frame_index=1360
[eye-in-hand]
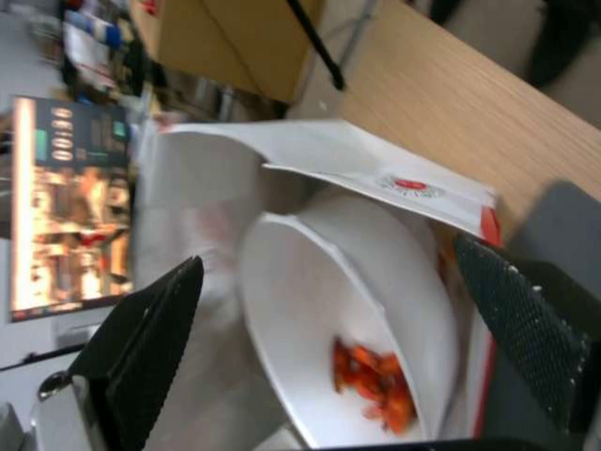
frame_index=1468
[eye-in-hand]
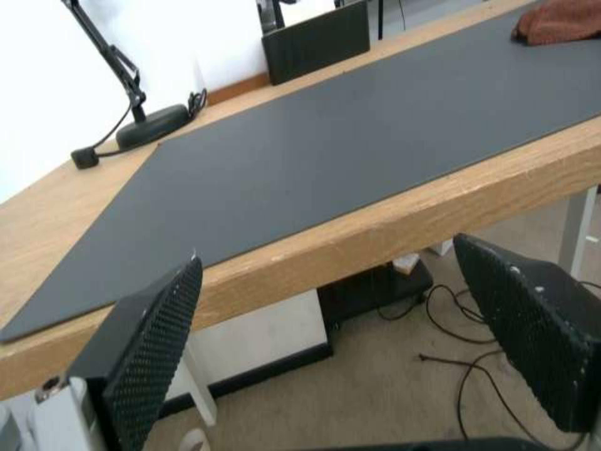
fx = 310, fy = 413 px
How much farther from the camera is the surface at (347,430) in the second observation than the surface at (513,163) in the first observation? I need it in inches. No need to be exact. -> 23 in.
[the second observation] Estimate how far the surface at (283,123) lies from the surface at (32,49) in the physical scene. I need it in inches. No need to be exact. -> 30 in.
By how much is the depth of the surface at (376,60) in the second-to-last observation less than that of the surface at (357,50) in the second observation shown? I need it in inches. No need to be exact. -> 9 in.
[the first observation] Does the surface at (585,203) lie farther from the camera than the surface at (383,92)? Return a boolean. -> False
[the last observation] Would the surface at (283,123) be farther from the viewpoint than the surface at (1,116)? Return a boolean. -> False
